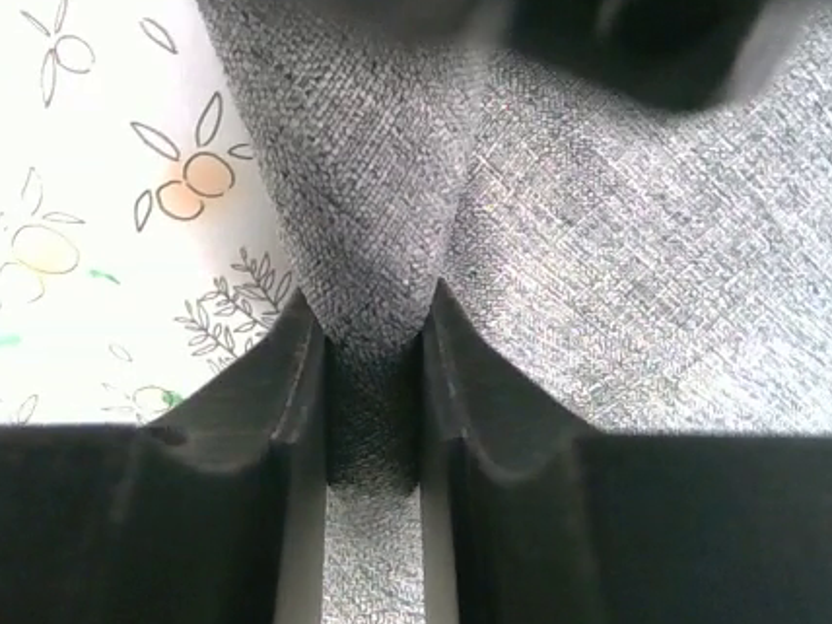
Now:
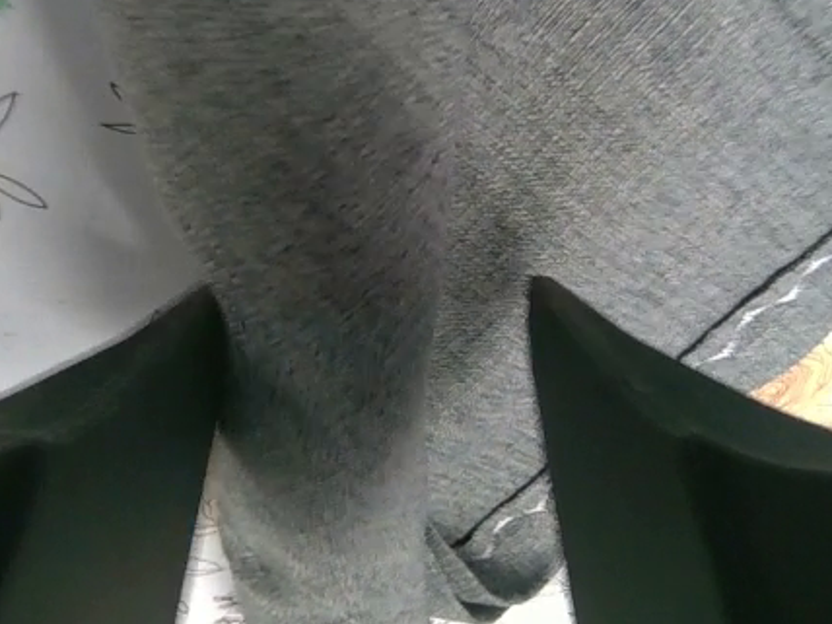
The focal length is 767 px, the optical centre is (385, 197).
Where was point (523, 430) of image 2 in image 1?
hidden
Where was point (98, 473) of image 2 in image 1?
on the gripper
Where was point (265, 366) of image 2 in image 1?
moved
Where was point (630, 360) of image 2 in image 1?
on the gripper
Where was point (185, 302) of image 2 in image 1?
on the gripper
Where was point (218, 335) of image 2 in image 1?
on the gripper
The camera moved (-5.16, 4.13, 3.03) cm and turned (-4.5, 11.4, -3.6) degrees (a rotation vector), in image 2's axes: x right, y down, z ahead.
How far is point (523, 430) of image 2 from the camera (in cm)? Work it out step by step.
Match in image 1: hidden, so can't triangulate
Estimated depth ≈ 19.9 cm
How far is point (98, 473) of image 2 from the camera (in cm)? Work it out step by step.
Match in image 1: it moves with the camera, so can't triangulate
Estimated depth ≈ 8.3 cm
